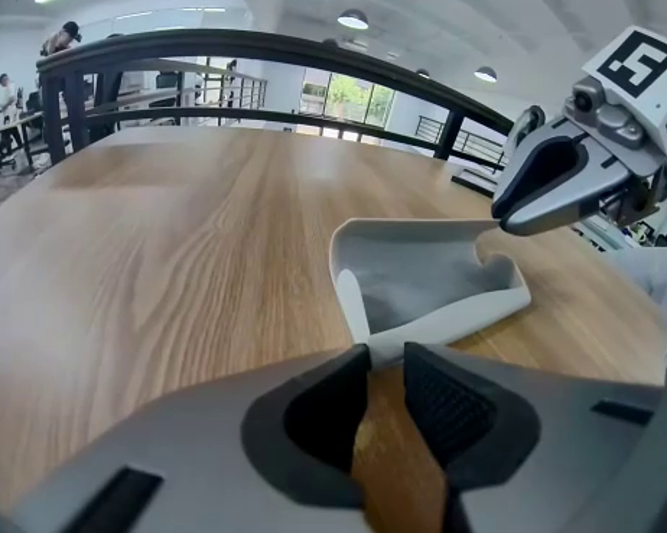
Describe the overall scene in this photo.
Two grippers are near a pale, open container with curled edges on a wood-grain surface. Behind it are dark rails and a bright indoor space with hanging lamps, windows and people off to the left.
Distance of pixel (220, 163) from the lens? Round it. Use a full sentence.
Pixel (220, 163) lies at roughly 31 cm from the camera.
Who is nearer to the camera, pixel (508, 103) or the dark railing located at (279, 52)? Use a full sentence.
Of pixel (508, 103) and the dark railing located at (279, 52), the camera is closer to the dark railing located at (279, 52).
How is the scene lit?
Brightly, with daylight and ceiling lamps
Pixel (456, 104) — depth? Round it. Use a full sentence.
The image puts pixel (456, 104) at a depth of 60 cm.
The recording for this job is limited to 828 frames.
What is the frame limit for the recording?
The recording is limited to 828 frames.
depth check: pixel (251, 325) beyond pixel (269, 165)? Answer yes or no.
no
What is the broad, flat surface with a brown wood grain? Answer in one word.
Table
